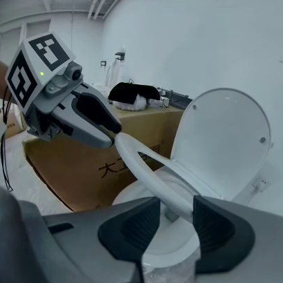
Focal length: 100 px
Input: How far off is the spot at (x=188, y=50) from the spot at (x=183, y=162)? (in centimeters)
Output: 70.2 centimeters
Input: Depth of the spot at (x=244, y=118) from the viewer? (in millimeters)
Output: 206 millimeters
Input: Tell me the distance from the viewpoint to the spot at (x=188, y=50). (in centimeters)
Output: 50.5 centimeters
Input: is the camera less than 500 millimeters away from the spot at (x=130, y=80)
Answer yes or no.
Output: no
